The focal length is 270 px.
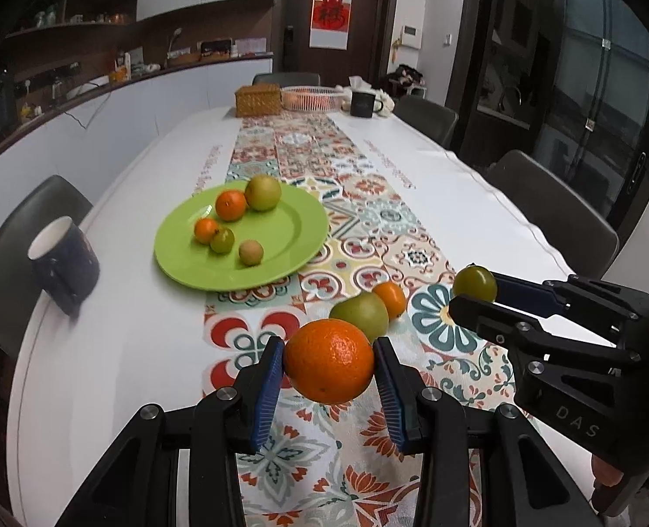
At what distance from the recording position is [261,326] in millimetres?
234

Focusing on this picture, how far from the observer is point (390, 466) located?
15.0 cm

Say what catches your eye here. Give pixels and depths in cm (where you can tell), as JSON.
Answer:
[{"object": "small orange", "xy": [391, 299], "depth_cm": 23.4}, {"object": "green fruit", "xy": [361, 314], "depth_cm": 20.1}, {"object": "green plate", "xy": [283, 236], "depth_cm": 31.8}, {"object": "dark blue mug", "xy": [63, 261]}]

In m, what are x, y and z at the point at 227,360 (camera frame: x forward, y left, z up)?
(0.206, 0.083, -0.082)

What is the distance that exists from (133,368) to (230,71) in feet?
6.40

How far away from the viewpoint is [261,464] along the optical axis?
0.15 m

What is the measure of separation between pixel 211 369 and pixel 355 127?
2.504 ft

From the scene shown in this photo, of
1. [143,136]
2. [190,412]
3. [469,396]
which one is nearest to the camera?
[190,412]

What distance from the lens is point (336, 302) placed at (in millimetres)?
261

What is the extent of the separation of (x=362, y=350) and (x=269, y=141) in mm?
608

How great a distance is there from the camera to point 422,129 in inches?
31.91

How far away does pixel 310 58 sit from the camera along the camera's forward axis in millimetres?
1821

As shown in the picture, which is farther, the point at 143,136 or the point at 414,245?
the point at 143,136

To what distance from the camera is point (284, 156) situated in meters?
0.52

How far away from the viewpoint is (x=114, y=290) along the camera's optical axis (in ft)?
0.81

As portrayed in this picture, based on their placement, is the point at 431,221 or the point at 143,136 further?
the point at 143,136

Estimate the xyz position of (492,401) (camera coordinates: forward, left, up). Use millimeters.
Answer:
(184, -152, -124)

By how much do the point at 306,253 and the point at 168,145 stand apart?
62.3 cm
